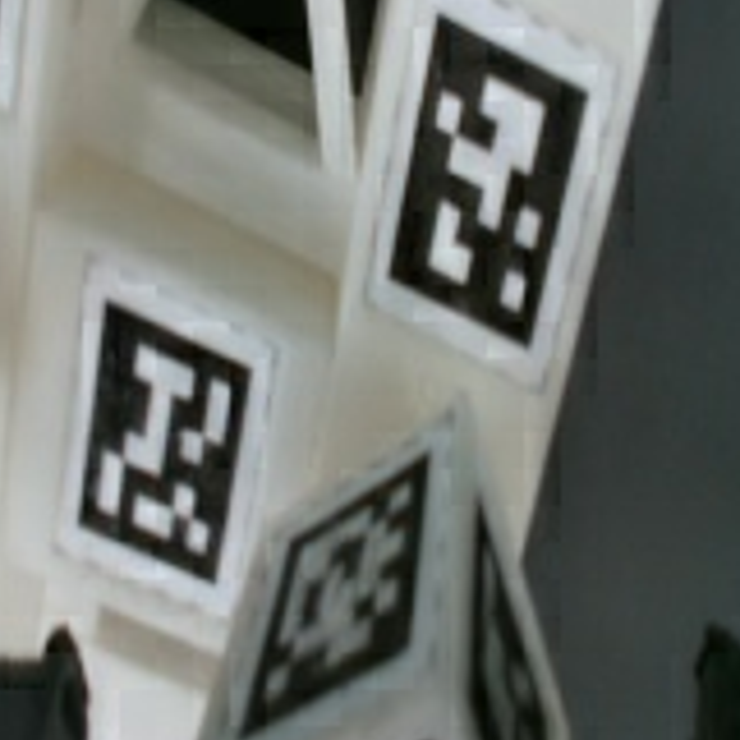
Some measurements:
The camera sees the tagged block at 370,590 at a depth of 0.077m.
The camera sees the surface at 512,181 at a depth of 0.092m.
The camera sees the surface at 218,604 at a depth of 0.104m.
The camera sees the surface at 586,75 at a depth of 0.090m.
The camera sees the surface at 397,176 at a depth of 0.091m.
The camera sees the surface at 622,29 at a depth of 0.089m.
